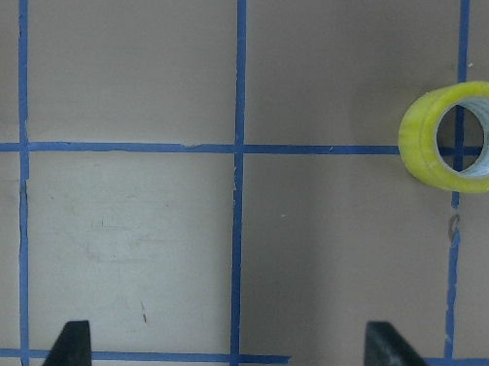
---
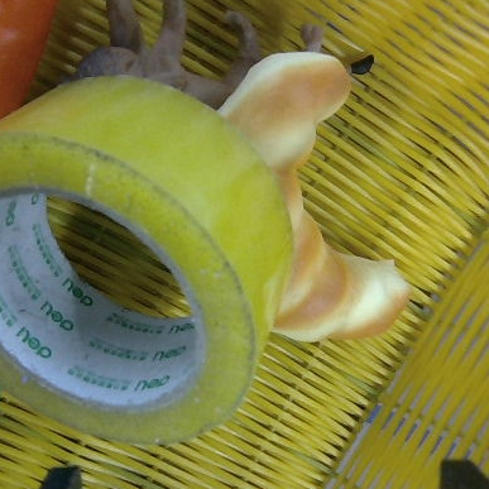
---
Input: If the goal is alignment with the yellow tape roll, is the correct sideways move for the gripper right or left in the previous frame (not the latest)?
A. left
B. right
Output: B
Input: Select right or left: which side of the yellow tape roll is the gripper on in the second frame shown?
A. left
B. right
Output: B
